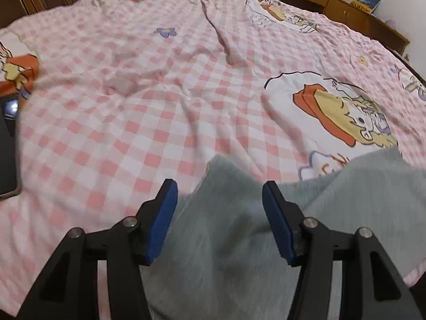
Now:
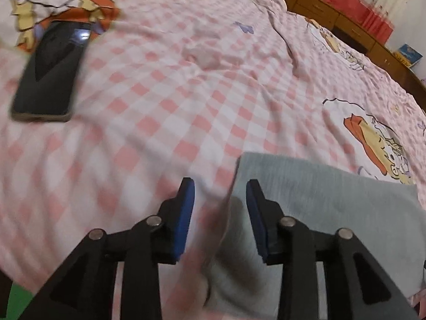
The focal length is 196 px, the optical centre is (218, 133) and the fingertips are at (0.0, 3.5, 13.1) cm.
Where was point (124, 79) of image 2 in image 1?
[48, 141]
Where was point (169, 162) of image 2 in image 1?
[84, 214]
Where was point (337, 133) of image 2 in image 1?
[279, 119]
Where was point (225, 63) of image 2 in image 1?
[145, 81]
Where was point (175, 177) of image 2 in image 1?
[92, 226]
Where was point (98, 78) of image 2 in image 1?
[30, 147]
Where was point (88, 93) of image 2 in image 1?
[26, 164]
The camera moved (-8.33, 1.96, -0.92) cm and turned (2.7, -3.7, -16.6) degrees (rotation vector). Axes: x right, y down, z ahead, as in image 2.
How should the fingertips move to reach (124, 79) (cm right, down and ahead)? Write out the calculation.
In image 1: (48, 141)
Lens distortion: too large to triangulate
Depth by eye ≈ 18.4 cm
Right of the camera ≈ -9.9 cm
Down from the camera ≈ -5.7 cm
From the fingertips = (right, down, depth) - fingertips = (-9.9, -5.7, 18.4) - (0.0, 3.5, 13.1) = (-9.9, -9.2, 5.3) cm
Between the fingers? no
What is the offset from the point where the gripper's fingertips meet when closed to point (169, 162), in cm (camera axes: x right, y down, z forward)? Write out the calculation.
In image 1: (84, 214)
Lens distortion: too large to triangulate
Depth by eye ≈ 14.0 cm
Right of the camera = (x - centre x) · depth / focal length = (169 - 218) · 14.0 / 196 = -3.5 cm
Down from the camera = (y - centre y) · depth / focal length = (162 - 133) · 14.0 / 196 = 2.1 cm
From the fingertips = (right, down, depth) - fingertips = (-3.5, 2.1, 14.0) - (0.0, 3.5, 13.1) = (-3.5, -1.4, 0.9) cm
Between the fingers? maybe
